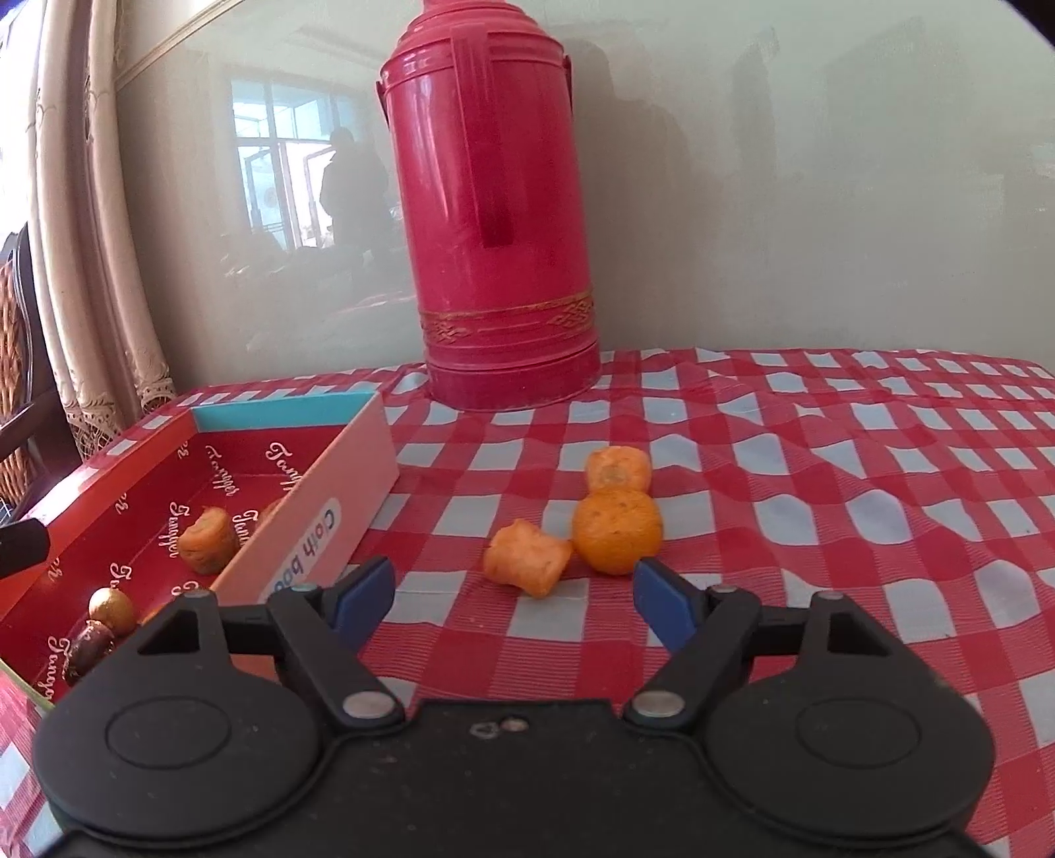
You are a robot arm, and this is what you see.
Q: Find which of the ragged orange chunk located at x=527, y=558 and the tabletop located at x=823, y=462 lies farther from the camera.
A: the tabletop
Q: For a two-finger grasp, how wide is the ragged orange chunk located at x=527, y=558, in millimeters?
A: 32 millimeters
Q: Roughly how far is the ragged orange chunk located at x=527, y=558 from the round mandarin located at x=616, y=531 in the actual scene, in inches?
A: 1.4 inches
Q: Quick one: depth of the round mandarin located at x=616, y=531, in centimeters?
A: 18.8 centimeters
